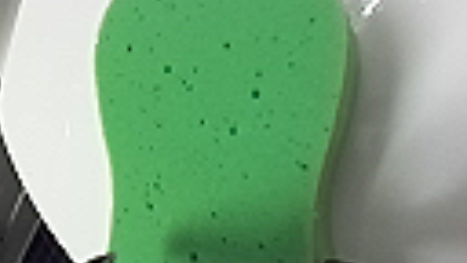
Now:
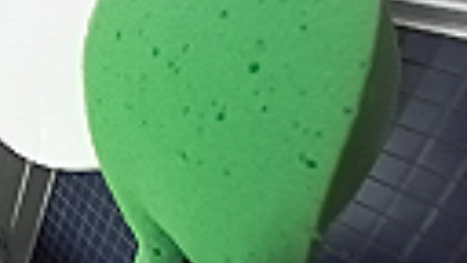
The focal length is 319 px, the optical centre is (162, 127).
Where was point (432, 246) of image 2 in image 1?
out of view
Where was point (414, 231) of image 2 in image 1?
out of view
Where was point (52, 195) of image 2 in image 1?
hidden
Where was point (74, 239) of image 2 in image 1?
hidden
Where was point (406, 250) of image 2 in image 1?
out of view
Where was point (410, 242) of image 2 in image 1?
out of view
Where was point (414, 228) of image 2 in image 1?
out of view
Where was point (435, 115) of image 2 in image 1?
out of view
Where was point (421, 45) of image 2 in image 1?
out of view
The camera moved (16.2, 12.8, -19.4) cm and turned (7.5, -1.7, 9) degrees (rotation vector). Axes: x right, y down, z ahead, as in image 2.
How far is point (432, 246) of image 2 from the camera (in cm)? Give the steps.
Match in image 1: out of view, so can't triangulate
Depth by eye ~ 52.5 cm
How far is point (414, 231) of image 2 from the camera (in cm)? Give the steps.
Match in image 1: out of view, so can't triangulate
Depth by eye ~ 53.8 cm
